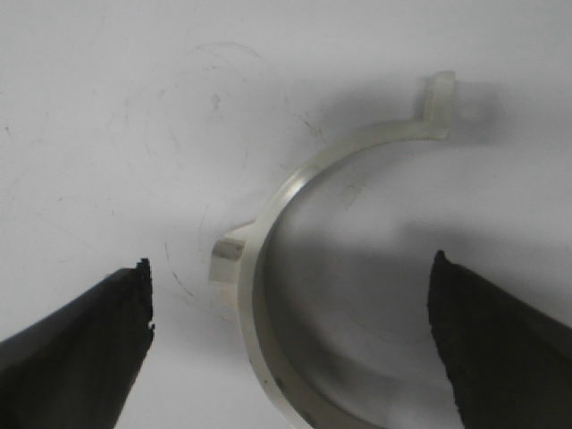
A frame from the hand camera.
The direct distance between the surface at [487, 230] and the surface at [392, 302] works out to 4.3 centimetres.
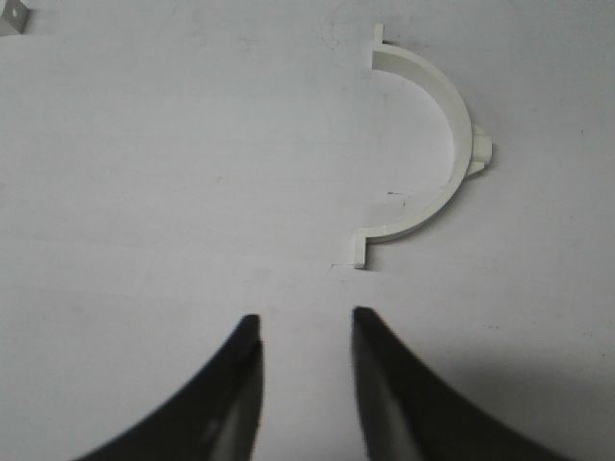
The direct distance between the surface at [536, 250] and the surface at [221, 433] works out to 24.8 centimetres.
